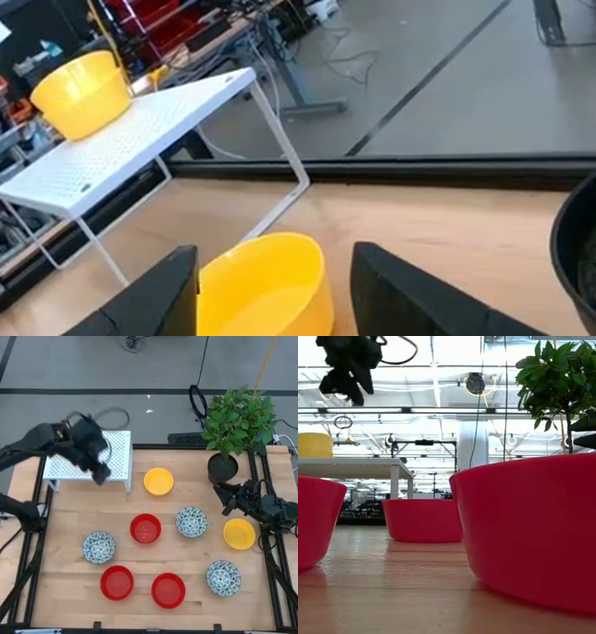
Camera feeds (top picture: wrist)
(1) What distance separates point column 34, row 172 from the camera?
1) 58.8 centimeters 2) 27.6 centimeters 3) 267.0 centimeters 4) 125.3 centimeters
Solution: 1)
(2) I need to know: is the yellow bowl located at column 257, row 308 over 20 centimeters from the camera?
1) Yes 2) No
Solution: 1)
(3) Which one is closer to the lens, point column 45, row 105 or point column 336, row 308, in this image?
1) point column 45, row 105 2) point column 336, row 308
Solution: 2)
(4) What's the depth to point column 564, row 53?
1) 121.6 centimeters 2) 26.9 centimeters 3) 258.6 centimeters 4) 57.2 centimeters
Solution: 3)
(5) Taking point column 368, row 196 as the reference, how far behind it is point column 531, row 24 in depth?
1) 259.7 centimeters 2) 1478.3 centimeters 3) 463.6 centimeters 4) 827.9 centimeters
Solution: 1)
